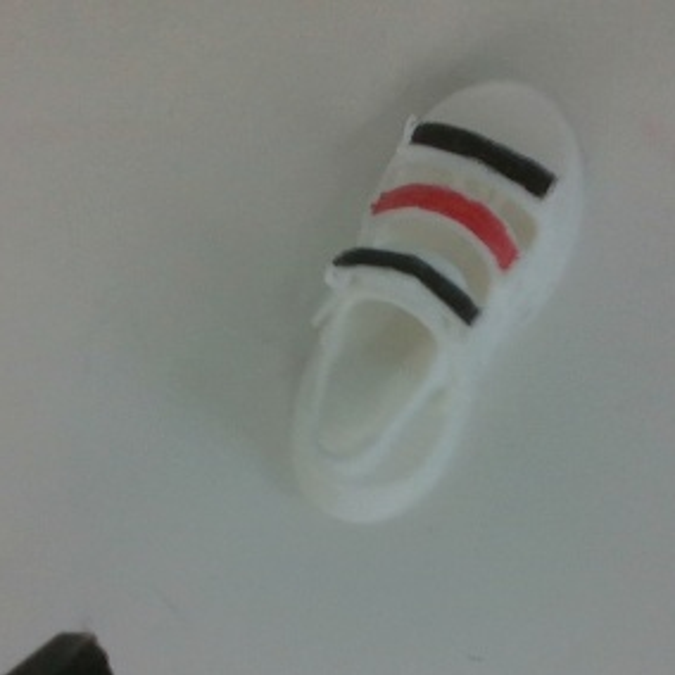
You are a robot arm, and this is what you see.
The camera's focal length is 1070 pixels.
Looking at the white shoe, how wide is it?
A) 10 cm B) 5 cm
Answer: B)
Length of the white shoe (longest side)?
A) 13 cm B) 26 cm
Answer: A)
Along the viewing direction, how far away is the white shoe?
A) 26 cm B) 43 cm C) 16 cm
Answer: A)
